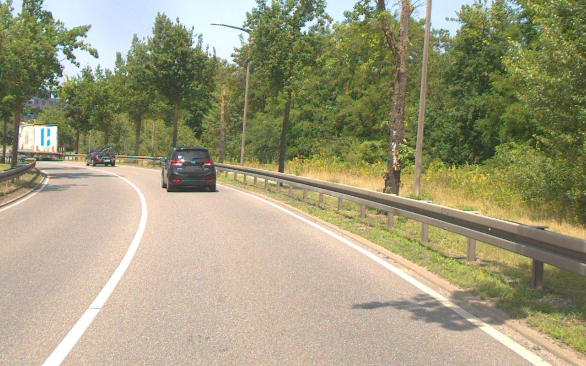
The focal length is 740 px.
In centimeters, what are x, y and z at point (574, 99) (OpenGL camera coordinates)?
(606, 173, -1619)

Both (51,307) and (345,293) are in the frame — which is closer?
(51,307)

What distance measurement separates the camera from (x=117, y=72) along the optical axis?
199 ft

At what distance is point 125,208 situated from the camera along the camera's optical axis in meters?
19.5

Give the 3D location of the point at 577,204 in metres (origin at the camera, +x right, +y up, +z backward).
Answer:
(6.43, -0.44, -17.10)

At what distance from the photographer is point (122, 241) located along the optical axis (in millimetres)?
12815

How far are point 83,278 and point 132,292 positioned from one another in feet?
3.80

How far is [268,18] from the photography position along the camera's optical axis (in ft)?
87.7

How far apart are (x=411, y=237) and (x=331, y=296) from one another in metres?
5.30

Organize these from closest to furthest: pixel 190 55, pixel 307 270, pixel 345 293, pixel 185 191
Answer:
pixel 345 293, pixel 307 270, pixel 185 191, pixel 190 55

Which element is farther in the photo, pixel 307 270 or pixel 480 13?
pixel 480 13

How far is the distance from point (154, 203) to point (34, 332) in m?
15.1

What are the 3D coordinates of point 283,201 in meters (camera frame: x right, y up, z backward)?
(-0.26, -0.53, -21.44)

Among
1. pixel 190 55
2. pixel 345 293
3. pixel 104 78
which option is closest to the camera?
pixel 345 293

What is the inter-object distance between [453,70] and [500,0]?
14.1ft

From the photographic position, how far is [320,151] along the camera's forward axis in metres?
51.4

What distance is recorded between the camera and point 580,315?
6783mm

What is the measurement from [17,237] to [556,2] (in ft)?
40.6

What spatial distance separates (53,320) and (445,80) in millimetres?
37200

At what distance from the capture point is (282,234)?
13.8 metres

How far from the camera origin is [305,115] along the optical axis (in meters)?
58.7

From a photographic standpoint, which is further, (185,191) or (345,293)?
(185,191)

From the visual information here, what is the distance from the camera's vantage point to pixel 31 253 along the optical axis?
35.9 feet
